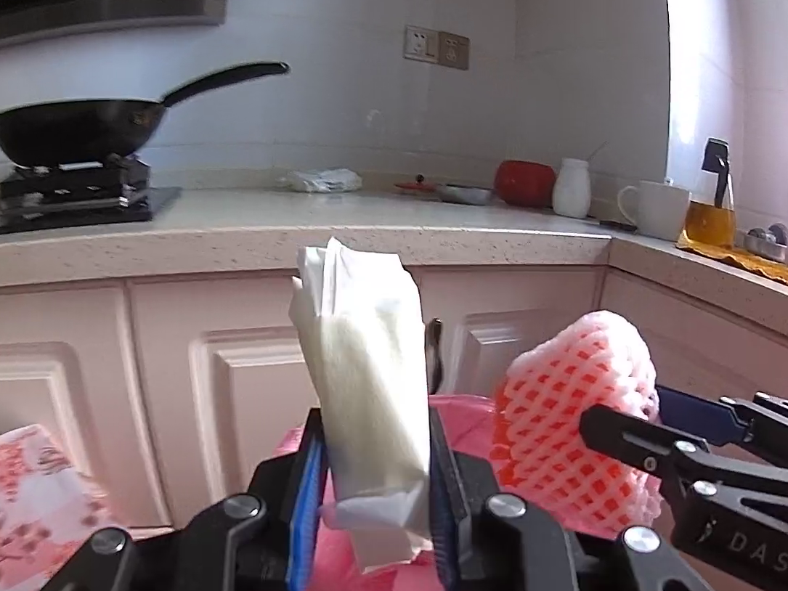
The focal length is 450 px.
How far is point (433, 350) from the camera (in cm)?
51.6
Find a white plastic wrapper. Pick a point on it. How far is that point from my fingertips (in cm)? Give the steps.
Where the fingertips would meet: pixel (373, 430), depth ≈ 13.1 cm
White plastic wrapper: pixel (354, 311), depth ≈ 11.8 cm
Ahead = object depth - fingertip depth = 11.8 - 13.1 = -1.3 cm
Right of the fingertips ≈ -0.5 cm
Down from the fingertips ≈ -3.5 cm
Distance = √(ahead² + right² + down²) = √((-1.3)² + (-0.5)² + (-3.5)²) = 3.8 cm
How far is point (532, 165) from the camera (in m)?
0.839
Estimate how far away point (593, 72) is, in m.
0.776
